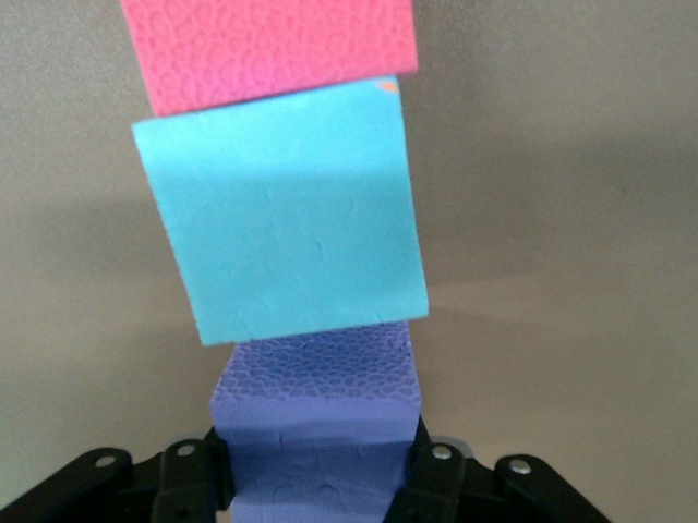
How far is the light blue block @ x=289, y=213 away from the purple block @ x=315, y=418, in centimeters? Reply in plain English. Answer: Roughly 5.8 centimetres.
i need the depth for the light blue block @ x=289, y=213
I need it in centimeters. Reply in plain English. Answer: Roughly 9.6 centimetres from the viewpoint.
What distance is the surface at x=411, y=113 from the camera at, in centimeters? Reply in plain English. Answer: About 14.5 centimetres.
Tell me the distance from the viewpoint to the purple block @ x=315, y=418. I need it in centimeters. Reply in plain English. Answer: 11.6 centimetres.
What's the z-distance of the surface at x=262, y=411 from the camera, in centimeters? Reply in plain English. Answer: Around 11.6 centimetres.
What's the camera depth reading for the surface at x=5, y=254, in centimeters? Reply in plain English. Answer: Roughly 16.7 centimetres.
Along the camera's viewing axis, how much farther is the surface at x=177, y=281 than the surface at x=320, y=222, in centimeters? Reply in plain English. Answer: My estimate is 7.2 centimetres.
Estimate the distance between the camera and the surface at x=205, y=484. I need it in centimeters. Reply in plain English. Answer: About 9.3 centimetres from the camera.
